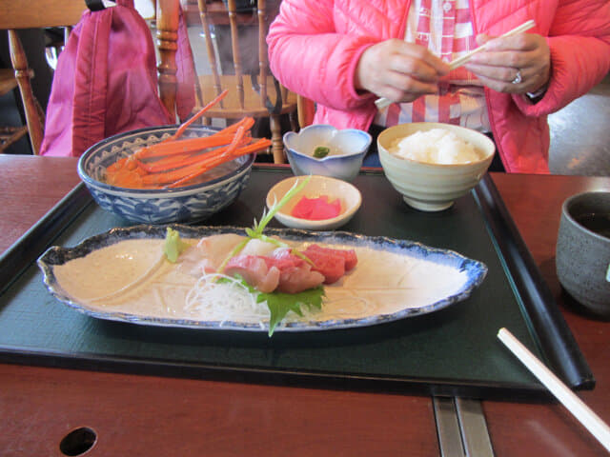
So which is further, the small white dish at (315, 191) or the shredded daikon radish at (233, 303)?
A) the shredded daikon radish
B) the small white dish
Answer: B
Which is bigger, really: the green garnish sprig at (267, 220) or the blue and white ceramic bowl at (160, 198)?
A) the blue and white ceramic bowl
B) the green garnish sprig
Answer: A
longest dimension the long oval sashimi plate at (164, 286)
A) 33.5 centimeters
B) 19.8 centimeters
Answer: A
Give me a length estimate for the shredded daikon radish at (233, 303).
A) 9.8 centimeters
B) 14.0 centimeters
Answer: A
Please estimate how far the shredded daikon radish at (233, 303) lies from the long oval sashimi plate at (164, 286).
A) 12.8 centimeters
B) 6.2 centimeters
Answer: B
